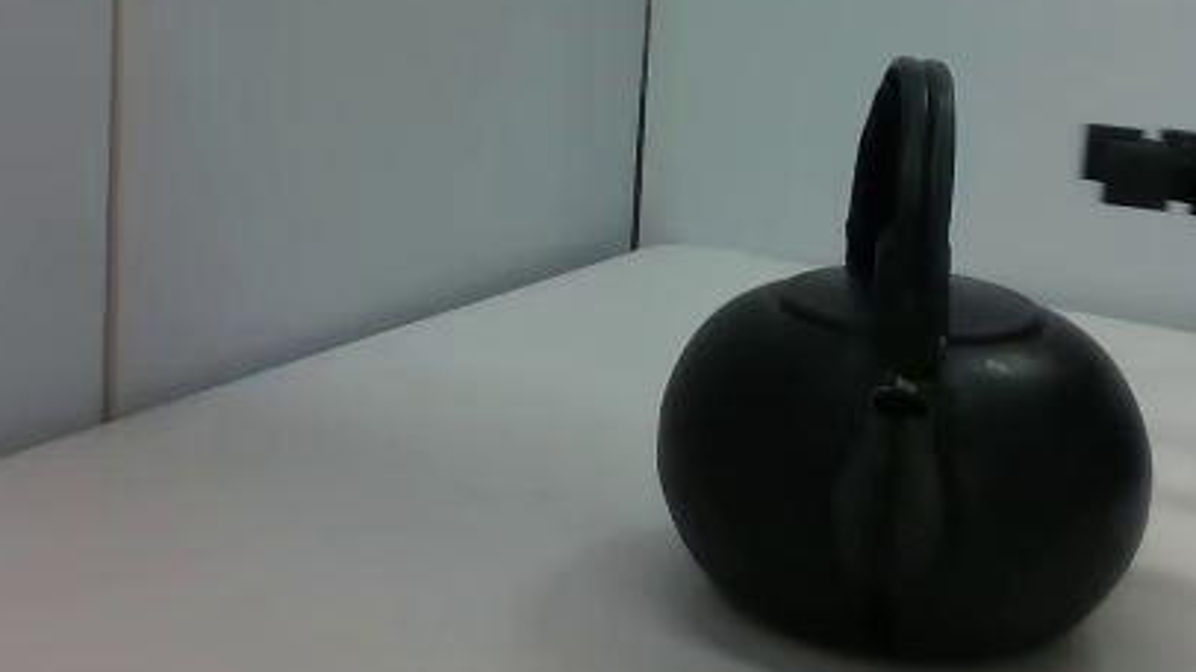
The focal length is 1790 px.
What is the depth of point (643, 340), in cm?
80.0
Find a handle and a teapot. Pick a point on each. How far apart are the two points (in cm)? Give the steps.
Handle: at (899, 181), depth ≈ 45.8 cm
Teapot: at (905, 478), depth ≈ 45.0 cm
Difference across the image ≈ 7.4 cm
Depth difference = 45.8 − 45.0 = 0.8 cm
Straight-line distance = √(difference across the image² + depth difference²) = √(7.4² + 0.8²) = 7.4 cm
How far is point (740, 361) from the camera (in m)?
0.48
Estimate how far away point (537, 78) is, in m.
0.89
